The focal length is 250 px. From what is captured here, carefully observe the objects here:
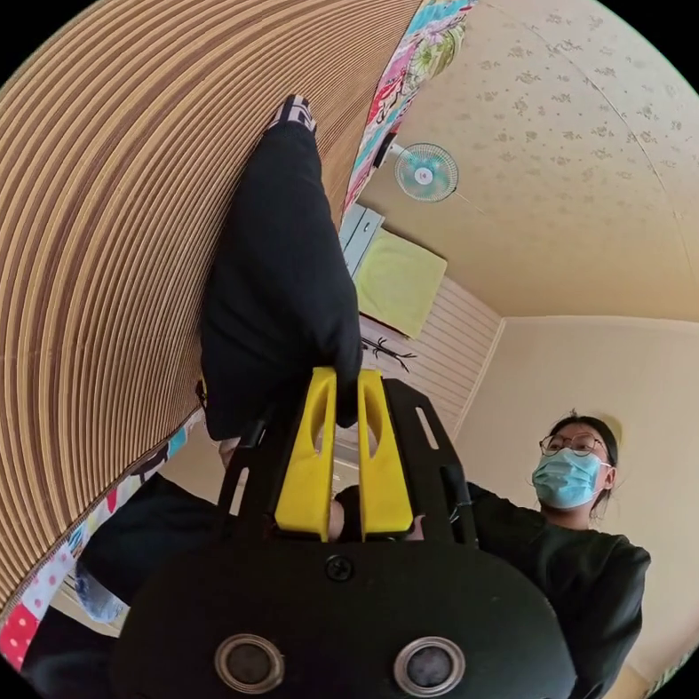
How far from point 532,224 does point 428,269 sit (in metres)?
1.342

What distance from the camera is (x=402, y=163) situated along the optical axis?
1.320 meters

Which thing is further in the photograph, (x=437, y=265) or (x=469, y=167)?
(x=437, y=265)

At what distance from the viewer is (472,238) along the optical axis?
2.104m

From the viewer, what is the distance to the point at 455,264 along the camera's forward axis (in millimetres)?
2681

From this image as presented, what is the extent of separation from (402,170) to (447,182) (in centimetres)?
28.1

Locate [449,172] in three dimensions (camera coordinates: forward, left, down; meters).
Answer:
(1.243, -0.591, -1.075)

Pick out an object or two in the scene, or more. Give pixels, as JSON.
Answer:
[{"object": "bamboo mat", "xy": [81, 232]}]

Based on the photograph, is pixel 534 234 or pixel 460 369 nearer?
pixel 534 234

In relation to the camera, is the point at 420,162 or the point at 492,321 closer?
the point at 420,162

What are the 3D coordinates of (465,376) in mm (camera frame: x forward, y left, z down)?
(3334, -1656, 351)

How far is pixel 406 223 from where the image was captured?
2.418 metres

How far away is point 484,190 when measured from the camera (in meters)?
1.493

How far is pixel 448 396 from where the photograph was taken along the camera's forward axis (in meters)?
3.301

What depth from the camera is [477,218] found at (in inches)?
71.72

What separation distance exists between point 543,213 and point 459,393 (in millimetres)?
2586

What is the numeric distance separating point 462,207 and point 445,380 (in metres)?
2.210

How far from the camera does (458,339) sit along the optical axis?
10.662 ft
